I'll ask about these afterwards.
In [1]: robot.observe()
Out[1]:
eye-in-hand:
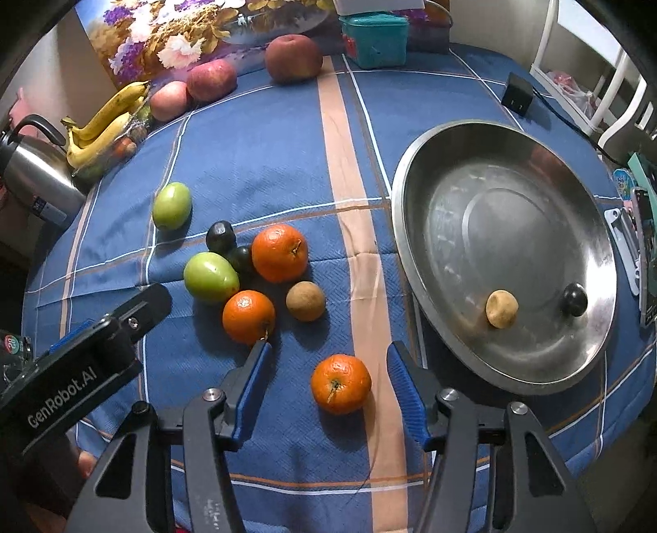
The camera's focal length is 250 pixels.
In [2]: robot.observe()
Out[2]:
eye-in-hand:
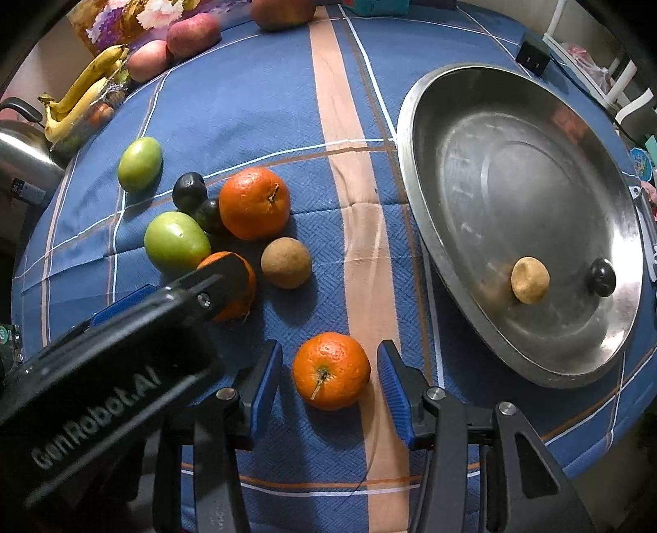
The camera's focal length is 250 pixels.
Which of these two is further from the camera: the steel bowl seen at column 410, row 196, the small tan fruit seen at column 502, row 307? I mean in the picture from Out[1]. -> The steel bowl is the farther one.
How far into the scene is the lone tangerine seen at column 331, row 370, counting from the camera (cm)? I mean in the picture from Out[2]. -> The depth is 10.2 cm.
